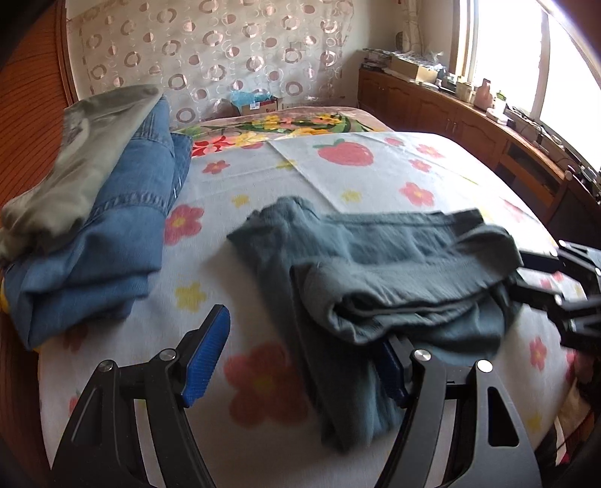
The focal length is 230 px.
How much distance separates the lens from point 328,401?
100mm

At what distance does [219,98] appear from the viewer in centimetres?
149.4

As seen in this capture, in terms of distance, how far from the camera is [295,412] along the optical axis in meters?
0.109

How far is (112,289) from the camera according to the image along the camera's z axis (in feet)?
0.346

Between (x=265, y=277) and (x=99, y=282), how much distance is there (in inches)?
4.40

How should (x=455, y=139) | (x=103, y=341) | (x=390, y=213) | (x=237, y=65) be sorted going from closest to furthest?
(x=103, y=341) < (x=390, y=213) < (x=455, y=139) < (x=237, y=65)

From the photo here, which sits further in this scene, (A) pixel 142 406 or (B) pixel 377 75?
(B) pixel 377 75

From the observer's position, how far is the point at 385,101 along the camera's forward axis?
1.520 m

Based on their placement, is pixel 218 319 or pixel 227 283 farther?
pixel 227 283

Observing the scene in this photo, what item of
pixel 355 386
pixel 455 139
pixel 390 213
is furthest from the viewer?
pixel 455 139

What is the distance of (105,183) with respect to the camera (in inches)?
4.57

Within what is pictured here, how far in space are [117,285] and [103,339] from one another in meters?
0.072

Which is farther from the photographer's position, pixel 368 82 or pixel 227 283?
pixel 368 82

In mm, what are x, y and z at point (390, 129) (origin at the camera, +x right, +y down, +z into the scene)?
(511, -669, 1052)

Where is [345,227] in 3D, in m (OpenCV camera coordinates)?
(0.041, -0.022, 0.187)

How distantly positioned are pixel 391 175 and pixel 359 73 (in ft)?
7.040

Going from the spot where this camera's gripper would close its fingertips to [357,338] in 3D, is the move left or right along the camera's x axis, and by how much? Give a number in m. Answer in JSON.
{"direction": "right", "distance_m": 0.025}

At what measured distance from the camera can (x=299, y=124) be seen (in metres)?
1.034

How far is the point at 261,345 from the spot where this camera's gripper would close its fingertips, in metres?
0.030

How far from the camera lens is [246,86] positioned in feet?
4.921

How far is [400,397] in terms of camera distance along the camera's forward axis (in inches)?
2.39

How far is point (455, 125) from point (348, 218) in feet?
4.879

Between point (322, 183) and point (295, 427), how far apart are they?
223mm

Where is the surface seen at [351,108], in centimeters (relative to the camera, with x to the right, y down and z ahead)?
(36.5, -94.1, 126.8)

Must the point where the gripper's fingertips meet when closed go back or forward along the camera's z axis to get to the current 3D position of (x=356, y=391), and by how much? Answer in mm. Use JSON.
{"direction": "back", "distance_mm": 33}

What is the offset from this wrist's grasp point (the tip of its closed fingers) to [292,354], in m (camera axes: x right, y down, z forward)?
(-0.001, 0.026, 0.002)

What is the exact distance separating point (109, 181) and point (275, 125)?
3.568 feet
